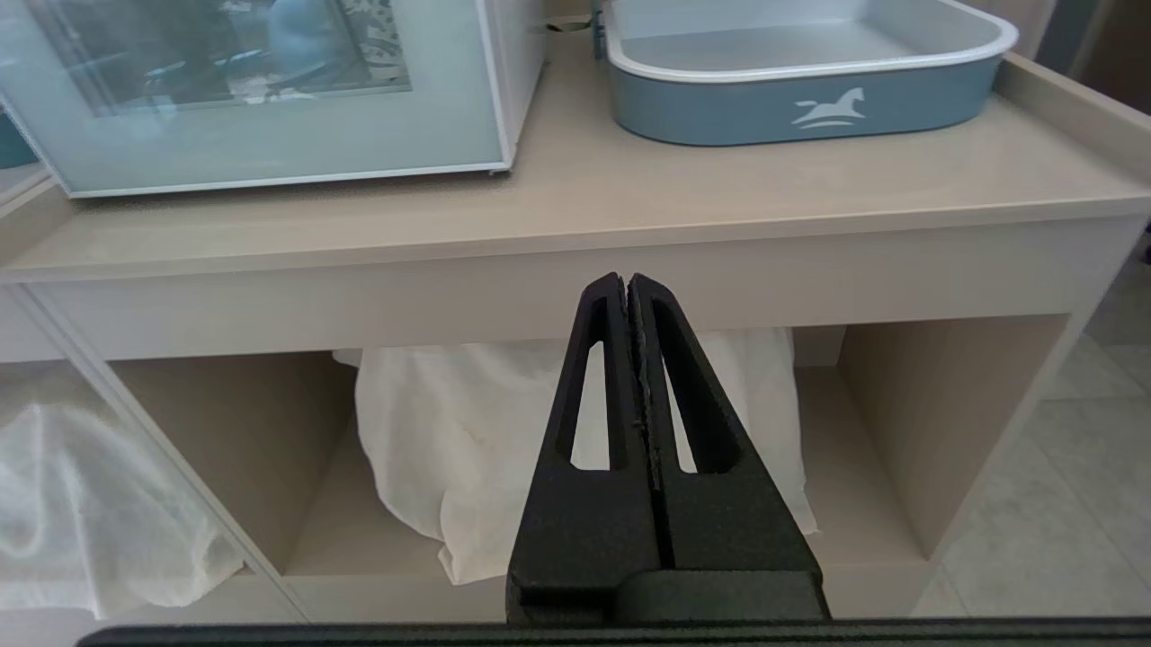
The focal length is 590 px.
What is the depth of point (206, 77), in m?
0.422
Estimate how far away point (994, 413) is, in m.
0.567
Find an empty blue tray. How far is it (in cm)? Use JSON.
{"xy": [790, 100], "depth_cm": 46.3}
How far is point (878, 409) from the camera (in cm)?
80.7
